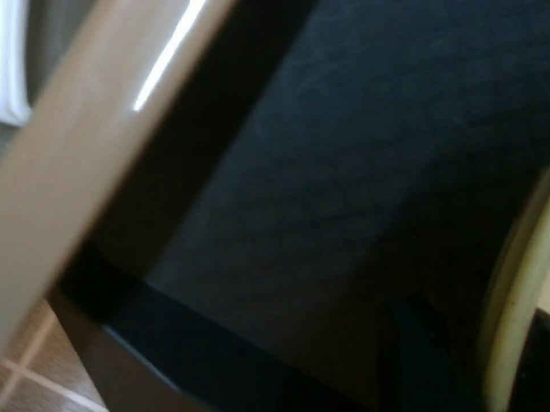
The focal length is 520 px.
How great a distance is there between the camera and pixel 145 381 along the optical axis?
139 mm

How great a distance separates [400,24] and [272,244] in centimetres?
7.6

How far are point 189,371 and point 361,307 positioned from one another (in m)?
0.058

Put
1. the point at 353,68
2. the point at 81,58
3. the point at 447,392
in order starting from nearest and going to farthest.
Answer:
the point at 81,58, the point at 447,392, the point at 353,68

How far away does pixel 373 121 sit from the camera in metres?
0.160

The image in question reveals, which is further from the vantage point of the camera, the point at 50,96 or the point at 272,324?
the point at 272,324

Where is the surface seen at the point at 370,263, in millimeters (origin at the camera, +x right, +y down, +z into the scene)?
(31, 18, 166)

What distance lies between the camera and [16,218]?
0.069 meters

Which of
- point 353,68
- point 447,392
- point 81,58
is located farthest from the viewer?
point 353,68

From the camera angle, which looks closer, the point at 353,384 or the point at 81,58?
the point at 81,58

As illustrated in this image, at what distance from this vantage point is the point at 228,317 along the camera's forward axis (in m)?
0.167

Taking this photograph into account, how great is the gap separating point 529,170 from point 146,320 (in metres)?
0.124

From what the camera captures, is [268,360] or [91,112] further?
[268,360]

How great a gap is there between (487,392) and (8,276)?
7.8 cm

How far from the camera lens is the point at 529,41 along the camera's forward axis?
158 mm

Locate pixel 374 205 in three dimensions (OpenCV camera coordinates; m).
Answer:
(0.031, 0.000, 0.164)

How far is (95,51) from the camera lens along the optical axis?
65 mm

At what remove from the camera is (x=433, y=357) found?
0.094 metres

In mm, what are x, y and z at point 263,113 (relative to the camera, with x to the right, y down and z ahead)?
(-4, -28, 156)

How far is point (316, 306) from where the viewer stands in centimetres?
16.7

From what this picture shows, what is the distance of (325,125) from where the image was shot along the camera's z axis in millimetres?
159

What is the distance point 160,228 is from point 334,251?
0.055m
